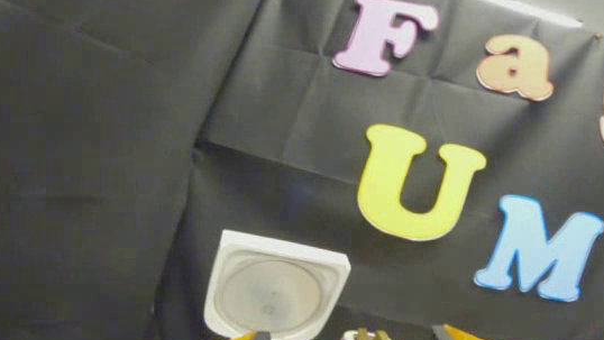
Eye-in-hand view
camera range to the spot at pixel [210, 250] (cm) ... 114
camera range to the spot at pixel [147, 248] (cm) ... 105
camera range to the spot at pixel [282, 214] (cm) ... 112
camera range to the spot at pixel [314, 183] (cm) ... 112
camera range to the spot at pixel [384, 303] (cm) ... 100
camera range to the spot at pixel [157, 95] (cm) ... 97
